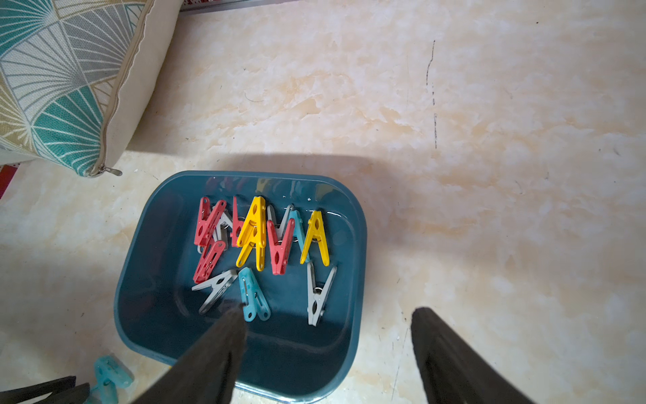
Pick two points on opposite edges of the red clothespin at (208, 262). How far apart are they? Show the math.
Actual size ~ 5.3 cm
Opposite edges: (199, 283), (218, 240)
Apparent size = sqrt((218 - 199)**2 + (283 - 240)**2) = 47 px
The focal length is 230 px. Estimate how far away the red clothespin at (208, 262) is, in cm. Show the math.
Distance = focal length * actual size / apparent size = 230 * 5.3 / 47 = 25.9 cm
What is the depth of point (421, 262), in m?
0.225
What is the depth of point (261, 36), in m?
0.383
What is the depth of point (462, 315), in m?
0.206
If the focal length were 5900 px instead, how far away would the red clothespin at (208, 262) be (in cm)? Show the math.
Distance = focal length * actual size / apparent size = 5900 * 5.3 / 47 = 665.3 cm
